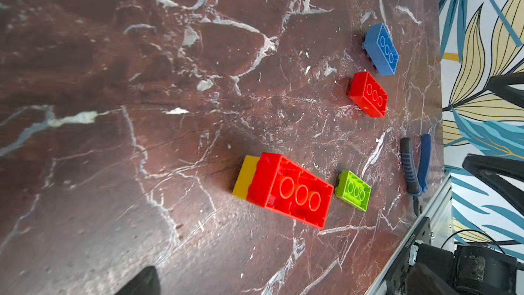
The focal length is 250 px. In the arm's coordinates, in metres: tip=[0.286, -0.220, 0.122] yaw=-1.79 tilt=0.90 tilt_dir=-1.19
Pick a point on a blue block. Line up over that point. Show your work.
Blue block: pixel (380, 47)
Going straight down, the gripper lands at: (169, 211)
Gap right in the picture ≈ 0.255 m
Gap up in the picture ≈ 0.150 m
Picture right, in the arm's axes = (cos(yaw), sin(yaw)) = (cos(-1.79), sin(-1.79)) = (-0.217, -0.976)
Picture up, in the arm's axes = (-sin(yaw), cos(yaw)) = (0.976, -0.217)
Move = gap right × picture right + gap up × picture up = 0.255 × (-0.217, -0.976) + 0.150 × (0.976, -0.217) = (0.091, -0.281) m
Target = tip + move = (0.286, -0.220) + (0.091, -0.281) = (0.377, -0.501) m
Length of the move = √(0.091² + (-0.281)²) = 0.295 m
Lined up already (within 0.02 m)? 0.295 ≥ 0.02, so no
